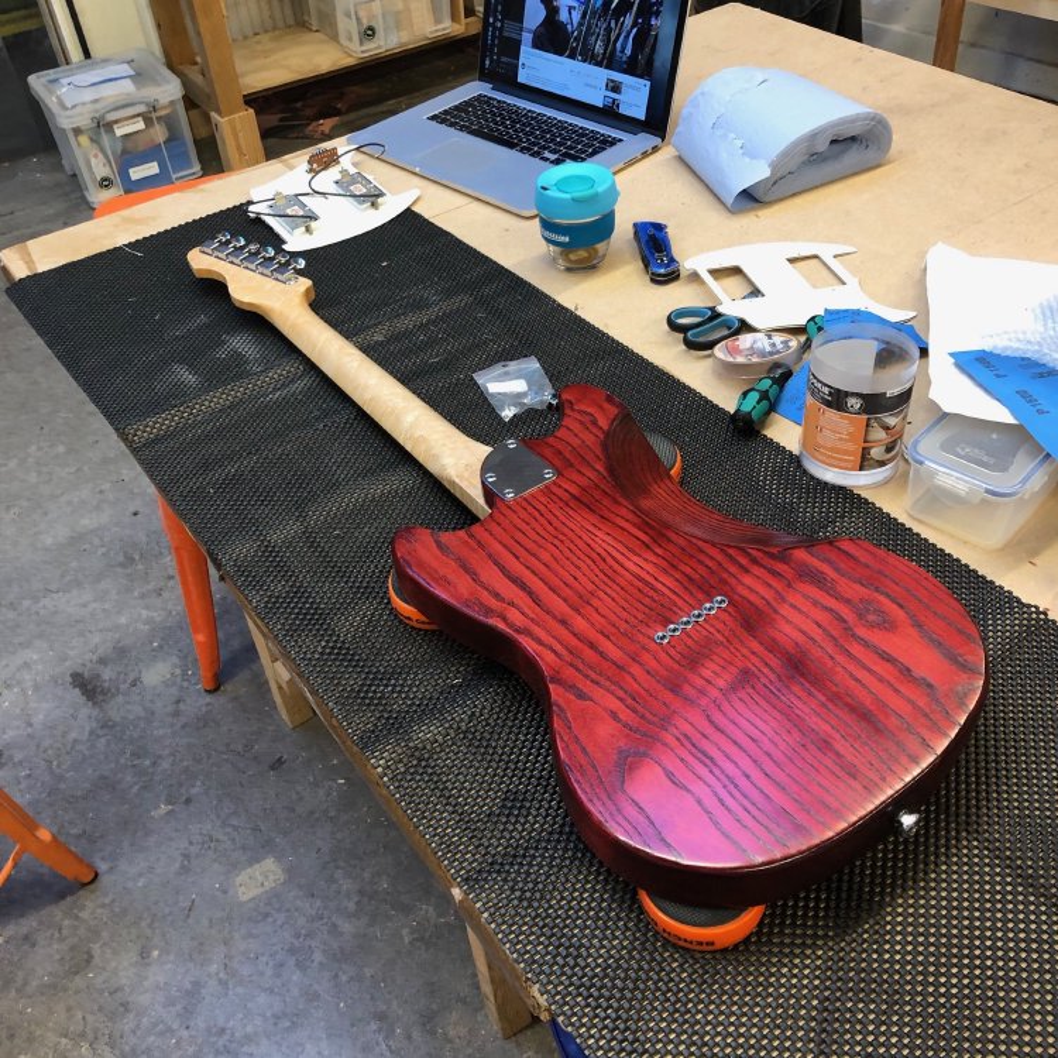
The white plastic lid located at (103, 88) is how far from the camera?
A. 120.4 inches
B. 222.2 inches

A

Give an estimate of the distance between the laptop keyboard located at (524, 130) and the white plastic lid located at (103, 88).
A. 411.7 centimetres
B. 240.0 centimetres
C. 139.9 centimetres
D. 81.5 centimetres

C

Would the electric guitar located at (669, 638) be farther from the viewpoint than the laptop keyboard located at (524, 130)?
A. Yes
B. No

B

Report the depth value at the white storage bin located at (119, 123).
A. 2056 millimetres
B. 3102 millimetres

B

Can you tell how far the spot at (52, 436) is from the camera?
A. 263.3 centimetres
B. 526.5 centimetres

A

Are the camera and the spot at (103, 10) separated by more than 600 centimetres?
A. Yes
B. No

B

